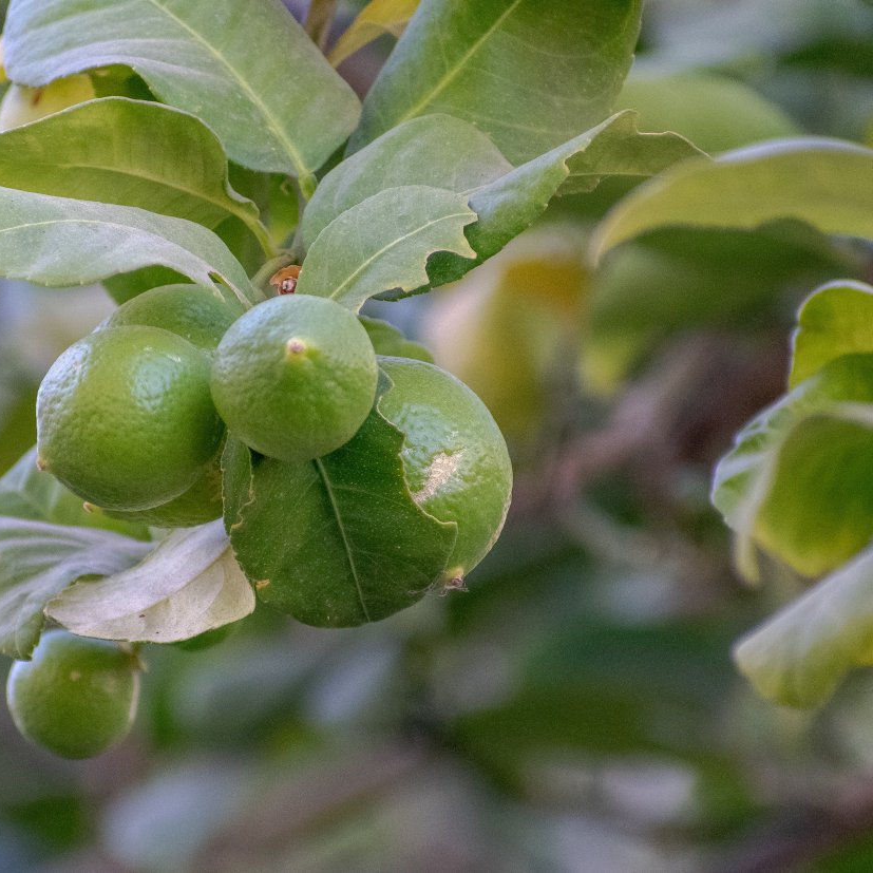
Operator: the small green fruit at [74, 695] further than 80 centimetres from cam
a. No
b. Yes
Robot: a
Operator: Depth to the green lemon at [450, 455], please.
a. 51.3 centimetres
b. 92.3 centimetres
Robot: a
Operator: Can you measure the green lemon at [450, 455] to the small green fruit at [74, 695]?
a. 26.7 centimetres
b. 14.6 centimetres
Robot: b
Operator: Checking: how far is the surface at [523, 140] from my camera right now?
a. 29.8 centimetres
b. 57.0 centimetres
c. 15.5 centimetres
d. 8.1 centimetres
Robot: b
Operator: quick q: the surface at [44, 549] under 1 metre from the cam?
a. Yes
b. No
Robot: a
